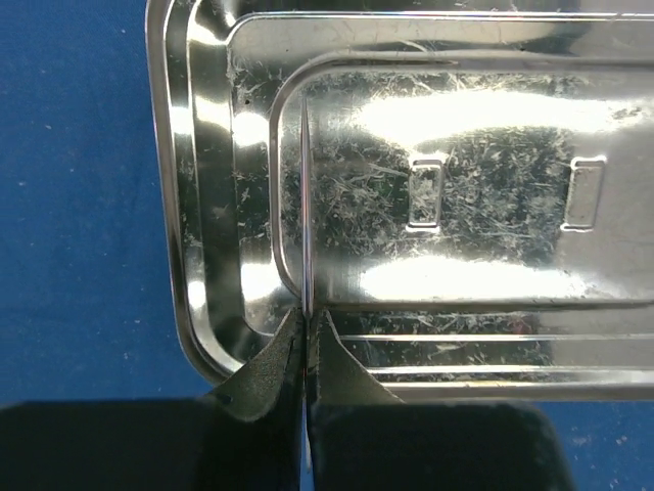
From the camera, the spot at pixel (234, 276) is more distant than the spot at pixel (189, 87) by 2.1 cm.
The distance from the spot at pixel (189, 87) to the spot at pixel (234, 276) is 7.0 cm.
The Euclidean distance from the spot at pixel (359, 225) to the spot at pixel (325, 101) measures 4.6 cm.
The distance between the lens and the spot at pixel (16, 141) is 14.1 cm.
